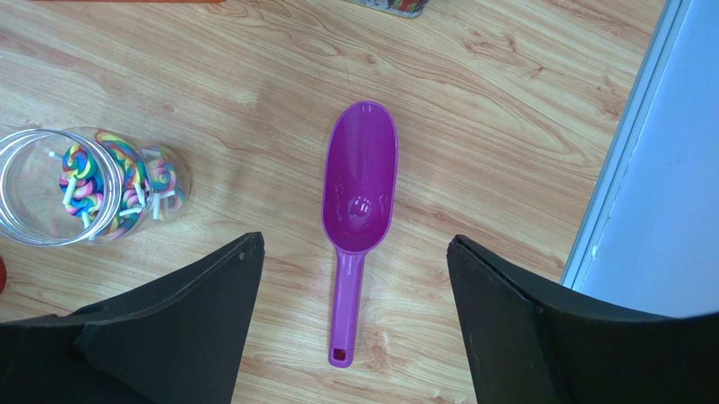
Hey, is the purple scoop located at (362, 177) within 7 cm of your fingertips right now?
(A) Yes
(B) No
B

